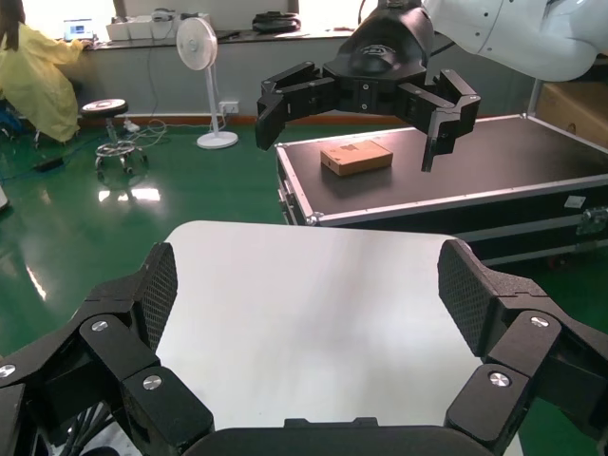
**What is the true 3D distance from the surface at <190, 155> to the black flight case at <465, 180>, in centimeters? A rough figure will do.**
About 228 cm.

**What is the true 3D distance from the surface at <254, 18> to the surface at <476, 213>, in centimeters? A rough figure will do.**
About 289 cm.

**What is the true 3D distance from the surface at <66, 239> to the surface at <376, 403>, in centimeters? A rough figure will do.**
About 224 cm.

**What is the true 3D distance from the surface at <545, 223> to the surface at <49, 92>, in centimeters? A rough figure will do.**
About 356 cm.

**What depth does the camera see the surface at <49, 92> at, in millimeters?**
Looks like 3235 mm.

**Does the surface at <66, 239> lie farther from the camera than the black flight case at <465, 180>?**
yes

